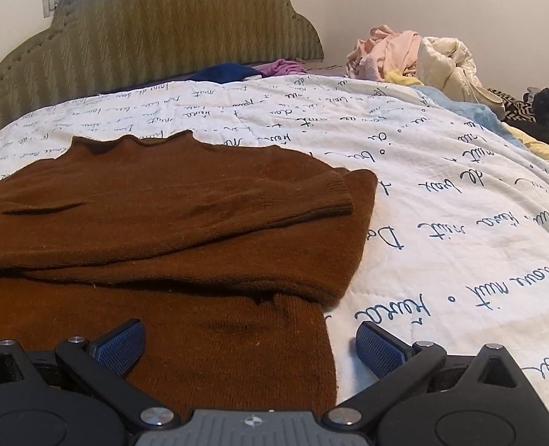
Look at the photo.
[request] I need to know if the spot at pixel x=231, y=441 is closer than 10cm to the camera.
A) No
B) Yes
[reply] B) Yes
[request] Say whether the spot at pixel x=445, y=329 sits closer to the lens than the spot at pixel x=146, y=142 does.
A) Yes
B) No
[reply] A) Yes
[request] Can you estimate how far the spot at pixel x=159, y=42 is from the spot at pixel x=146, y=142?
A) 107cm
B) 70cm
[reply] A) 107cm
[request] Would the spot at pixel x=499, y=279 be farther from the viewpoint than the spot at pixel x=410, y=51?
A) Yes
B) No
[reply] B) No
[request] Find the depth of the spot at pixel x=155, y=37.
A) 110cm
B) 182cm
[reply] A) 110cm
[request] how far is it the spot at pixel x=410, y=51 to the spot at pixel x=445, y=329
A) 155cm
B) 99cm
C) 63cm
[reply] B) 99cm
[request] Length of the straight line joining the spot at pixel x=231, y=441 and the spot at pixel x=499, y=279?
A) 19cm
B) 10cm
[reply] A) 19cm
